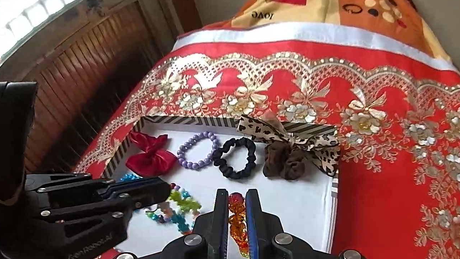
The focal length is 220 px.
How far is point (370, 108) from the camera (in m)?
0.316
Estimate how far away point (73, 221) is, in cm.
10.1
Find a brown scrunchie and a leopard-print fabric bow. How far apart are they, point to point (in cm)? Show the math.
Brown scrunchie: pixel (282, 160), depth: about 26.8 cm
Leopard-print fabric bow: pixel (320, 148), depth: about 24.0 cm
Gap across the image: about 4.2 cm
Depth gap = 26.8 - 24.0 = 2.8 cm
Straight-line distance = sqrt(gap across the image^2 + depth gap^2) = sqrt(4.2^2 + 2.8^2) = 5.0 cm
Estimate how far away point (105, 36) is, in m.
0.522
